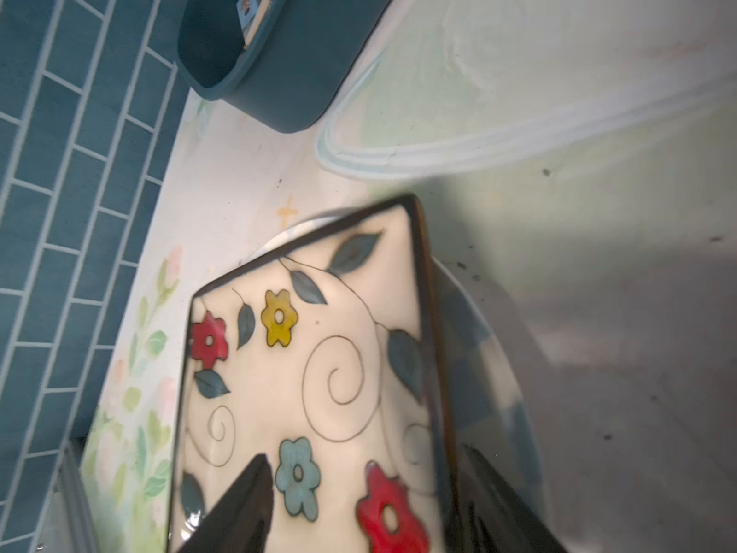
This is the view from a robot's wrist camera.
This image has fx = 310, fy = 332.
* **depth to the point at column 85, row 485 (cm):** 37.7
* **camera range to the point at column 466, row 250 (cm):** 14.3
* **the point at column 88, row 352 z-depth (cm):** 43.7
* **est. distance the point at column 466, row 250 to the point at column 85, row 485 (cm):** 53.9
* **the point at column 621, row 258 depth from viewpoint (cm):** 11.0
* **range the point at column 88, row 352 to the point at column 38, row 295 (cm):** 9.8
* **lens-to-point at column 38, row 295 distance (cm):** 38.6
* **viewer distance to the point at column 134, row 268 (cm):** 45.4
